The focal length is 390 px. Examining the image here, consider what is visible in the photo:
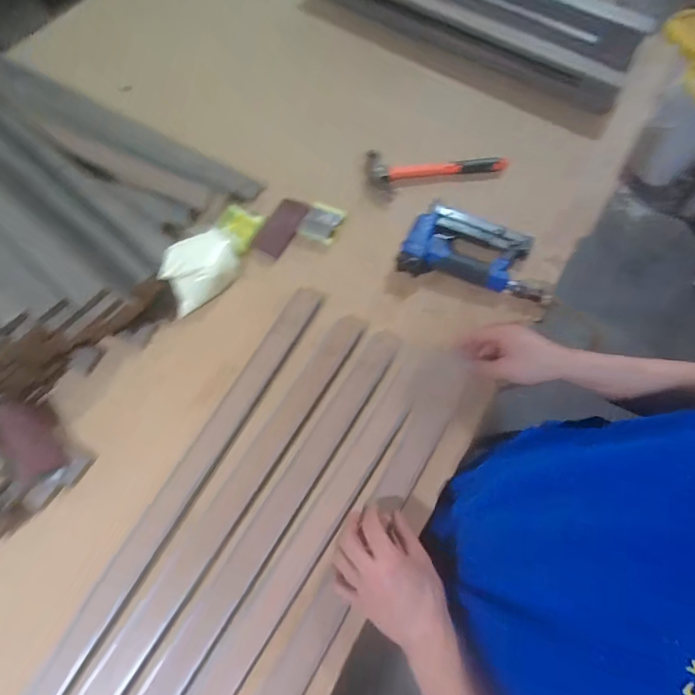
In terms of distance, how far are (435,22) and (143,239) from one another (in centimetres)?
79.2

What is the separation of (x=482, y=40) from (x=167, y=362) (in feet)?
3.110

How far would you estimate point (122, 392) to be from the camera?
1.889ft

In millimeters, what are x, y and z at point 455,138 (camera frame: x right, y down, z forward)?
(297, -572, 1056)

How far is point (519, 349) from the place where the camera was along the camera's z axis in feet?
1.622

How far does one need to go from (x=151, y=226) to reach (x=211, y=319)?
196 millimetres

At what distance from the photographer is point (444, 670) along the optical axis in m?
0.351

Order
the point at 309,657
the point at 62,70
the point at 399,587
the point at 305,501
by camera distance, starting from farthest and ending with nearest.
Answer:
the point at 62,70 → the point at 305,501 → the point at 309,657 → the point at 399,587

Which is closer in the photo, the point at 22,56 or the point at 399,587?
the point at 399,587

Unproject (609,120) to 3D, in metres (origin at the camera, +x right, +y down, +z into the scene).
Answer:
(0.501, -0.435, 0.737)

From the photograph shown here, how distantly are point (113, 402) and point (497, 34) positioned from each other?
1.055m

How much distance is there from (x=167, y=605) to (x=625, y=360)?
2.164 feet

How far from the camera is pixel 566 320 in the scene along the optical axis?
6.277 ft

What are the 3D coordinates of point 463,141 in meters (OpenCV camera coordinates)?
(0.314, -0.559, 1.043)

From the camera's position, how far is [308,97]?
131.6 cm

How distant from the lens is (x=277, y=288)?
2.042 feet

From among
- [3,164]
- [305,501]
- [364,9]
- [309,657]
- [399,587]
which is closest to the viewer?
[399,587]

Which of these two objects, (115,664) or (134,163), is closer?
(115,664)

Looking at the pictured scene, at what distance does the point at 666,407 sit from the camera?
430mm

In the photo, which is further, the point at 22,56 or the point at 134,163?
the point at 22,56

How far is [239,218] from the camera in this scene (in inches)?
26.55

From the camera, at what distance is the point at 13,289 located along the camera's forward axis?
49.9 cm

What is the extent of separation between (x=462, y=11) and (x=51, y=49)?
1148mm
